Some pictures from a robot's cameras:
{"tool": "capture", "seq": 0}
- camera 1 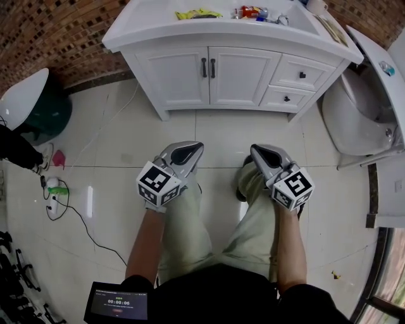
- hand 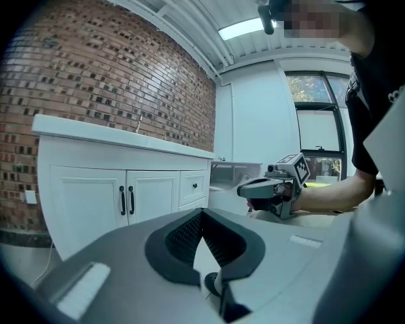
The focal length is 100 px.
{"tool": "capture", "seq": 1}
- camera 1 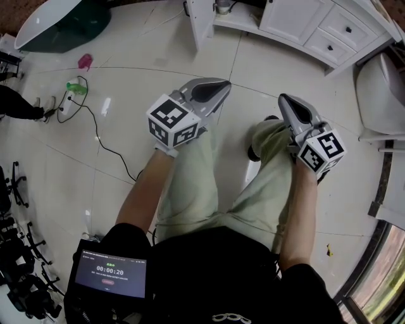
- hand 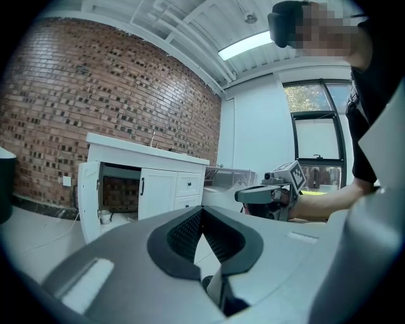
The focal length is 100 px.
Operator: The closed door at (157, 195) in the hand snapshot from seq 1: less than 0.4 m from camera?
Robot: no
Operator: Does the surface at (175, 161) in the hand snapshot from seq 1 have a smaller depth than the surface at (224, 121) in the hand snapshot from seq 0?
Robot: yes
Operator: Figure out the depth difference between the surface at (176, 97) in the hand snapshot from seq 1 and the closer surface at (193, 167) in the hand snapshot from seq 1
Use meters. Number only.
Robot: 0.345
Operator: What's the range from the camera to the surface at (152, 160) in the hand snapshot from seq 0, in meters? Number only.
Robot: 0.434
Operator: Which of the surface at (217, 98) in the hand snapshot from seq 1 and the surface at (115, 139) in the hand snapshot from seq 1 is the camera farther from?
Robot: surface at (217, 98) in the hand snapshot from seq 1
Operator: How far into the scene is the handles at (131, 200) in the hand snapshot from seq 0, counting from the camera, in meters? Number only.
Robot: 0.339
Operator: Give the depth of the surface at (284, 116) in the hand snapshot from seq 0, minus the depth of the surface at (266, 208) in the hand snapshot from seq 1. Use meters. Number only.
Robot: 0.953
